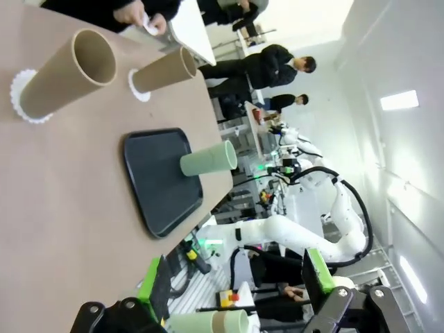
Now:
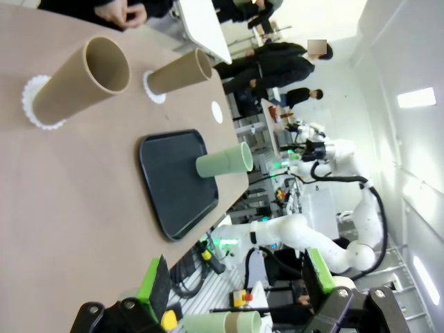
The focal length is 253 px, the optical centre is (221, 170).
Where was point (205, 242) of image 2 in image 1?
[190, 242]
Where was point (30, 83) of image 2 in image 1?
[18, 76]
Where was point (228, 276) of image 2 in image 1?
[214, 276]
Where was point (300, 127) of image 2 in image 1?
[283, 130]
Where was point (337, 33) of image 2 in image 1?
[322, 36]
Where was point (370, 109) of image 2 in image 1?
[354, 111]
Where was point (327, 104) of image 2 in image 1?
[311, 107]
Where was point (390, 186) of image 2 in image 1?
[375, 188]
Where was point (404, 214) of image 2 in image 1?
[389, 215]
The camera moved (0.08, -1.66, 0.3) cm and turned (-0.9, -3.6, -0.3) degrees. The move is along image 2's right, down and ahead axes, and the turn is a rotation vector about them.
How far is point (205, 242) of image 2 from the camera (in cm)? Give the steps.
Same point in image 1: (190, 242)
Lens distortion: small
With the camera's turn undone = (190, 242) rotated by (0.9, 3.6, 0.3) degrees = (206, 237)
Disparity in y = 237 - 242 = -5 px, too small to triangulate
Depth ~ 94.2 cm
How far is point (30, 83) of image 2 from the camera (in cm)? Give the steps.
Same point in image 1: (18, 76)
Lens distortion: too large to triangulate
Depth ~ 30.8 cm
